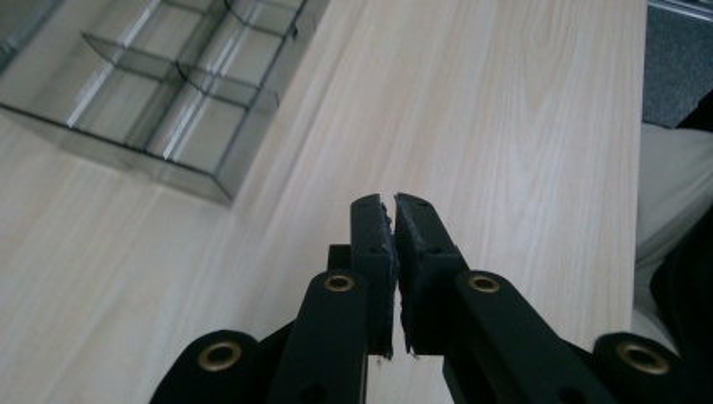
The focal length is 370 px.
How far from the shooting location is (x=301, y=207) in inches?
8.00

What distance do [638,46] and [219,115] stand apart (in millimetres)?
291

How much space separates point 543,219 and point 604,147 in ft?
0.224

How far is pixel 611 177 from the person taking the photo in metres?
0.219

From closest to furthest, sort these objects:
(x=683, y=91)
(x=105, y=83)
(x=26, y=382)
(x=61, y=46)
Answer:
1. (x=26, y=382)
2. (x=61, y=46)
3. (x=105, y=83)
4. (x=683, y=91)

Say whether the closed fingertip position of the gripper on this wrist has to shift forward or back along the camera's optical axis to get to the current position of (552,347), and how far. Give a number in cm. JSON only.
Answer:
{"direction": "back", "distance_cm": 5.8}

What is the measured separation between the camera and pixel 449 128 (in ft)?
0.740

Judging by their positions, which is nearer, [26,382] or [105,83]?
[26,382]

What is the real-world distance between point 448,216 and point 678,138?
11.29 inches

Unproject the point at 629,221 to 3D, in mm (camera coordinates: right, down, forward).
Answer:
(158, 11, 209)

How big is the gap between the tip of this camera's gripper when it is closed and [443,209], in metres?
0.101

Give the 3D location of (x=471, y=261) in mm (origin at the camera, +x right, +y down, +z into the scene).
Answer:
(62, 32, 197)

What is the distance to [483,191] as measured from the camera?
0.212 metres

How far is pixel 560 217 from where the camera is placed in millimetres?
208

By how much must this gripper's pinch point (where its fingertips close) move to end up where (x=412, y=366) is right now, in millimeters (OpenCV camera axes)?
(18, 73, 65)

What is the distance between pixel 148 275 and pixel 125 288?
0.013m

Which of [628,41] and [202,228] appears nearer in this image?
[202,228]

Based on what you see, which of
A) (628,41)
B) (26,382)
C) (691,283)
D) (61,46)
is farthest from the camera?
(691,283)

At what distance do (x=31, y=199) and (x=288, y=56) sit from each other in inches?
6.34

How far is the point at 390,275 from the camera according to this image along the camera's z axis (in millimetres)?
80

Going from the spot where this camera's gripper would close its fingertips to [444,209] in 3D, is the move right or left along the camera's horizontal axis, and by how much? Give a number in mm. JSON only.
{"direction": "right", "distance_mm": 40}

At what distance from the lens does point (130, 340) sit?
176 mm

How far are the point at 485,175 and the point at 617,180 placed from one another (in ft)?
0.268

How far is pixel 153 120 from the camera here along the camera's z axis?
0.217 metres

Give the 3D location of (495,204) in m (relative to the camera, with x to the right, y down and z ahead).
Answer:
(0.079, 0.001, 0.209)

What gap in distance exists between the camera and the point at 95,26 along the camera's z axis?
223 millimetres

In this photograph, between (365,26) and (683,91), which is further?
(683,91)
